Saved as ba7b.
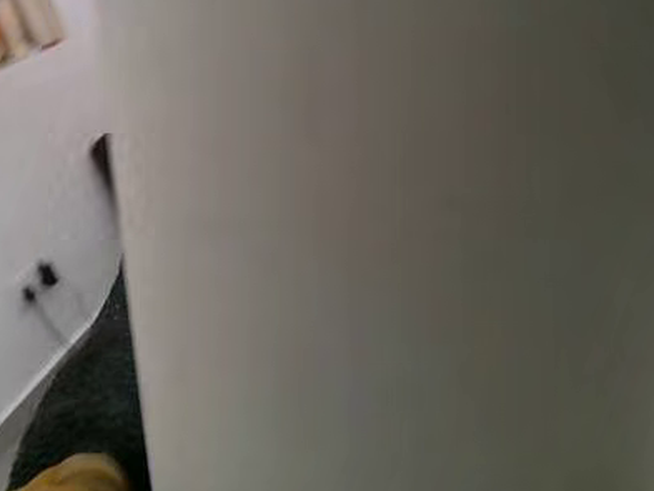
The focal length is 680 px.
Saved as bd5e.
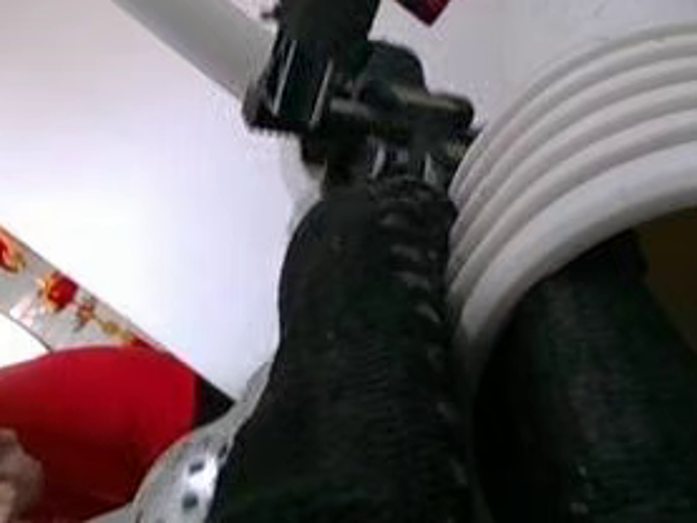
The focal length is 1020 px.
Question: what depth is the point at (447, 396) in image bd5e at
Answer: About 6.5 centimetres.

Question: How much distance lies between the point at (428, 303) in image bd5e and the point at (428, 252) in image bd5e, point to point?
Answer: 0.6 centimetres

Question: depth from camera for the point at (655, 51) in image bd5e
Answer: It's 7.9 centimetres away.

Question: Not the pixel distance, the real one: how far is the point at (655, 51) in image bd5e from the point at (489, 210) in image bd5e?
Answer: Best guess: 1.9 centimetres.

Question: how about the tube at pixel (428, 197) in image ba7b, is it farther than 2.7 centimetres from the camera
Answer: yep

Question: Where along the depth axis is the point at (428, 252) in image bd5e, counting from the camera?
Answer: About 7.4 centimetres from the camera.

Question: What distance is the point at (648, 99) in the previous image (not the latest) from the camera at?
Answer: About 4.9 centimetres from the camera.

